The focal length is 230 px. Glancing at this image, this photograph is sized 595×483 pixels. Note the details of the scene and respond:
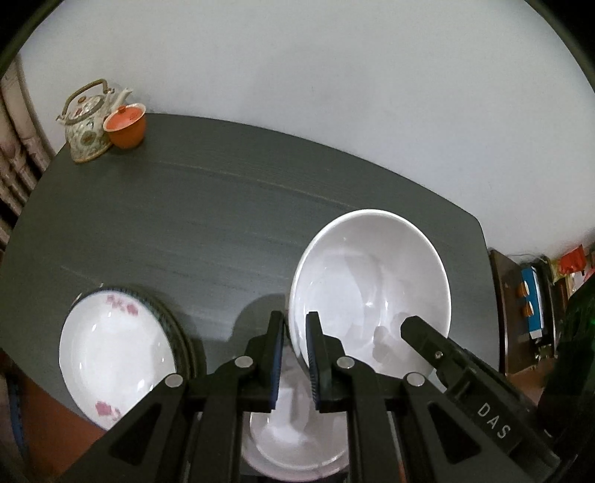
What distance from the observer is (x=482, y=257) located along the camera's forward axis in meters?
0.485

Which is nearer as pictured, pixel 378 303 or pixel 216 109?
pixel 378 303

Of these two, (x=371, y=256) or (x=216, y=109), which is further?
(x=216, y=109)

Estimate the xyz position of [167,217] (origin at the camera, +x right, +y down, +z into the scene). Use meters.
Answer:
(-0.189, -0.055, 0.305)

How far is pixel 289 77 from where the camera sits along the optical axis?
1.069ft

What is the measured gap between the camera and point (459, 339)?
36.0 cm

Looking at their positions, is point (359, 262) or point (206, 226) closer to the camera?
point (359, 262)

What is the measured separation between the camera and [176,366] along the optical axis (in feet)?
0.722

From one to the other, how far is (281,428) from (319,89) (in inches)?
21.33

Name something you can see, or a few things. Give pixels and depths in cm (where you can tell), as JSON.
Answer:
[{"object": "patterned teapot", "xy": [87, 119]}, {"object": "orange lidded cup", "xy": [124, 124], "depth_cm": 27.2}, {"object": "dark table", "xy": [185, 222], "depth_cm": 31.0}]

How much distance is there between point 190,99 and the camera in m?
0.366

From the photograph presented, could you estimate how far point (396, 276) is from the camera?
0.565 feet

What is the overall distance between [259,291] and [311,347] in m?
0.215

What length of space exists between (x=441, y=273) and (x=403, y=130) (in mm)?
375

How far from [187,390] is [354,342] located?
0.144m

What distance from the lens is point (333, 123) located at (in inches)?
16.01

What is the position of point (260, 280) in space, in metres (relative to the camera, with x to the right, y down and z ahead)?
(-0.045, 0.035, 0.308)

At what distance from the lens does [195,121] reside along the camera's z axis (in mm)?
398
